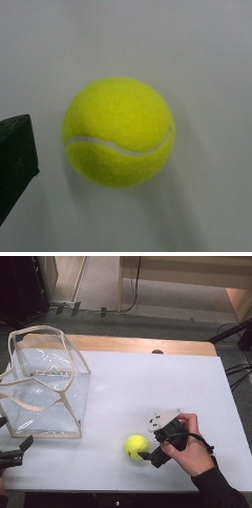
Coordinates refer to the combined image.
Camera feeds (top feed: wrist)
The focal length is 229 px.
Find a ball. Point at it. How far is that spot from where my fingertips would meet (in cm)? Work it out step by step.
Where the fingertips would meet: pixel (150, 139), depth ≈ 11.2 cm
Ball: pixel (117, 132), depth ≈ 10.8 cm
Ahead = object depth - fingertip depth = 10.8 - 11.2 = -0.4 cm
Right of the fingertips ≈ -1.5 cm
Down from the fingertips ≈ -0.3 cm
Total distance = √(ahead² + right² + down²) = √((-0.4)² + (-1.5)² + (-0.3)²) = 1.6 cm
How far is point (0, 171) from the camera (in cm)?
6.8
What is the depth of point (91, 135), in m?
0.110
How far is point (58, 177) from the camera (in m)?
0.163
